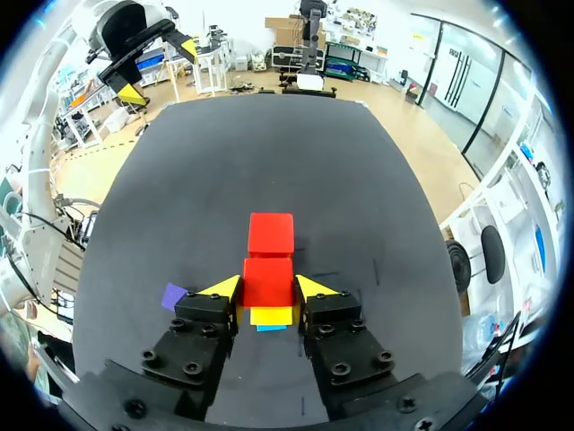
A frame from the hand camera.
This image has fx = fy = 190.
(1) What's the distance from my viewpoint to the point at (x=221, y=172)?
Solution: 32.0 centimetres
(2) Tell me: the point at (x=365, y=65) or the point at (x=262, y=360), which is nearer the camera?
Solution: The point at (x=262, y=360)
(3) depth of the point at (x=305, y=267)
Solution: 23.2 centimetres
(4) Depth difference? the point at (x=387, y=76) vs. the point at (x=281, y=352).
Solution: 288.6 centimetres
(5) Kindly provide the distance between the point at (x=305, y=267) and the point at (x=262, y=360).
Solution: 13.0 centimetres
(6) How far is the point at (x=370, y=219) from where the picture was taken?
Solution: 27.4 centimetres
